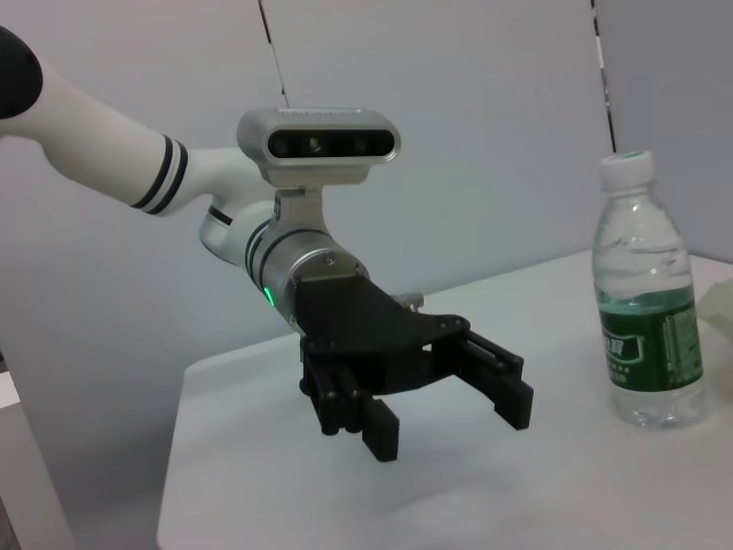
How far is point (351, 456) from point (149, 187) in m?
0.24

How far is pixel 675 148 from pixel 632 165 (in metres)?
0.43

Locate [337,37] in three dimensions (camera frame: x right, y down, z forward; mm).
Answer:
(-44, -285, 830)

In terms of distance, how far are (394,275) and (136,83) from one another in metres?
0.38

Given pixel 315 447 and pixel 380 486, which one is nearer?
pixel 380 486

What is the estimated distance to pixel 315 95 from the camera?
2.754ft

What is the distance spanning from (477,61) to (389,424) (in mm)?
639

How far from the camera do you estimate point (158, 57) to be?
2.615 ft

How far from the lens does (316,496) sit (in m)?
0.48

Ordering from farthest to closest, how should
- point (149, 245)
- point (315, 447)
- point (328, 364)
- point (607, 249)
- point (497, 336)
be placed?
point (149, 245)
point (497, 336)
point (315, 447)
point (607, 249)
point (328, 364)

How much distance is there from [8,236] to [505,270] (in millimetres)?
610

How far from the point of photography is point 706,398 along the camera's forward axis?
0.47m

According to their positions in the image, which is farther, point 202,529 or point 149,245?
point 149,245

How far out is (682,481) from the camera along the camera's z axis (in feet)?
1.32

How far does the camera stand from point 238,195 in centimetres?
52.3

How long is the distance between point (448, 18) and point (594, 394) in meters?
0.52

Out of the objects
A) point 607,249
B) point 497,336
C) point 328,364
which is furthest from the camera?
point 497,336

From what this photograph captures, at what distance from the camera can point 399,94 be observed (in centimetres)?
85.7

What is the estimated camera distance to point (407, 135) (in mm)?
869

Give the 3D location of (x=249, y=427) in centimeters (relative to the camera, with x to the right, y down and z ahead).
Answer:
(-11.1, 13.4, 61.5)

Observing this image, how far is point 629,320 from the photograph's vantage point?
44.6 cm

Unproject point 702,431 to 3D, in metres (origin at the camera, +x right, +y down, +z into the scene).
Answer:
(0.211, 0.099, 0.450)
